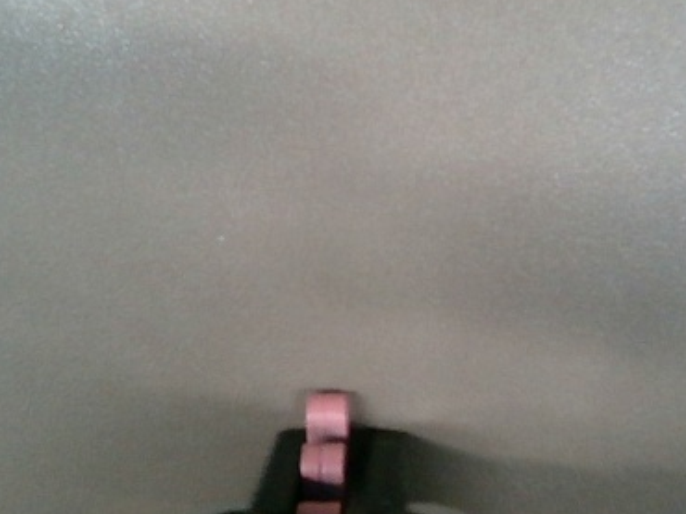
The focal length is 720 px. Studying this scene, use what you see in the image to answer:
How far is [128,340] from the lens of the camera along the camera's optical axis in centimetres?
15.6

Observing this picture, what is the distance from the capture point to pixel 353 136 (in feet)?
0.474

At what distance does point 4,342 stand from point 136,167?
0.048 m

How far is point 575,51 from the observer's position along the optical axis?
0.138 metres

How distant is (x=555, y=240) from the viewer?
14.6 cm

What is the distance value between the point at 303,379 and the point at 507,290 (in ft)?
0.155

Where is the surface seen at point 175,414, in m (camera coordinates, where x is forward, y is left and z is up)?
(0.159, 0.036, -0.034)

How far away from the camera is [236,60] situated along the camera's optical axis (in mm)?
143

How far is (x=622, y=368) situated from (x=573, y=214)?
35mm

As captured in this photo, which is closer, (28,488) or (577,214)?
(577,214)

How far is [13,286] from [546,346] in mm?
113

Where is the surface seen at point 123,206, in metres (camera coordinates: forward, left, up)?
(0.150, 0.045, 0.010)

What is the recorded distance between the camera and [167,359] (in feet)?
0.514

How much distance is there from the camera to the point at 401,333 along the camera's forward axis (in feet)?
0.499

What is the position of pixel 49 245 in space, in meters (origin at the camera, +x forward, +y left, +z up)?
(0.153, 0.061, 0.002)

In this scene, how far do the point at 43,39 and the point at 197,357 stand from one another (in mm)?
72

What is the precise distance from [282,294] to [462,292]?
3.8cm

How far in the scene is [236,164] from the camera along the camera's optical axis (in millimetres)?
147

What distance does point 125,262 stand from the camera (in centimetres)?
15.3
